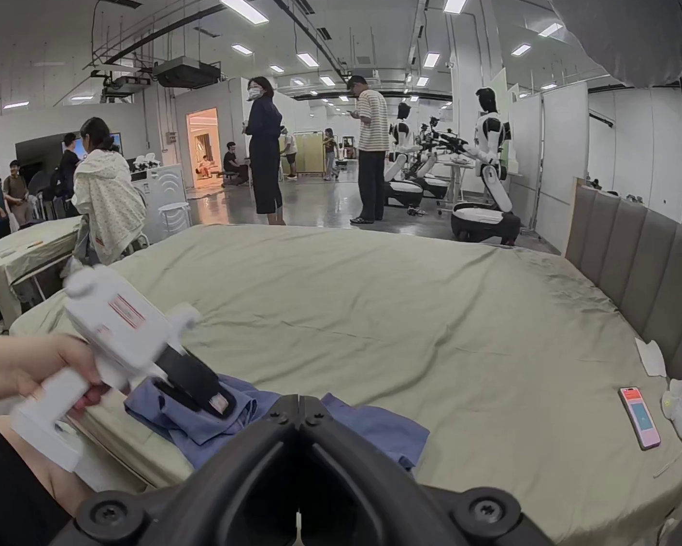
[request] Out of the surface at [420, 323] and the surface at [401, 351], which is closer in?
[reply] surface at [401, 351]
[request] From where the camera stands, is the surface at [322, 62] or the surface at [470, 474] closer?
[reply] surface at [470, 474]
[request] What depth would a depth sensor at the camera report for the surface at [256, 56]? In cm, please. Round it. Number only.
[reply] 642
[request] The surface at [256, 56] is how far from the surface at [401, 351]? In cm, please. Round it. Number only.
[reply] 931
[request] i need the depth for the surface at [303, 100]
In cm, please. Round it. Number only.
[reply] 710
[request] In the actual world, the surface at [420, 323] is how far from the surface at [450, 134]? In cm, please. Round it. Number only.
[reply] 235
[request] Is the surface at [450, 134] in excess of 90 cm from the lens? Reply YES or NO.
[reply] YES
